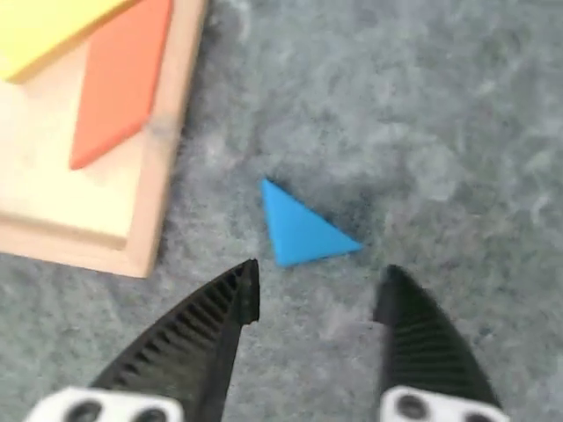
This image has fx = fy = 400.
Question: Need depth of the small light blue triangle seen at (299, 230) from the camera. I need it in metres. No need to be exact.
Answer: I'd say 0.15 m.

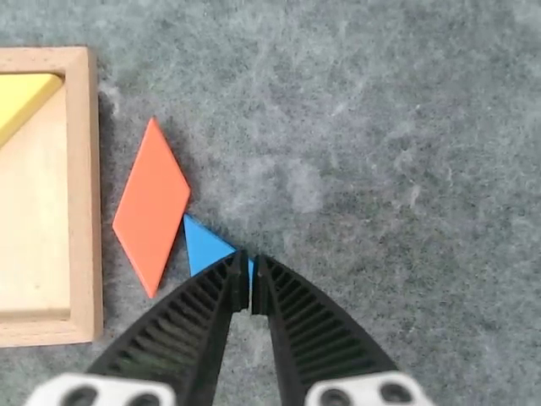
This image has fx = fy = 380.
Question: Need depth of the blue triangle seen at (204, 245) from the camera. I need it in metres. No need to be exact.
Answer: I'd say 0.16 m.

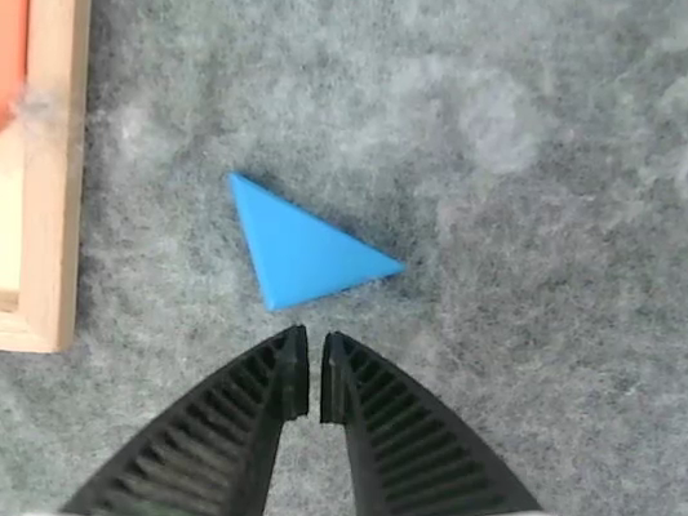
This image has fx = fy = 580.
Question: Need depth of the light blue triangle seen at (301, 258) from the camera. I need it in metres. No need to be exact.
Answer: I'd say 0.14 m.

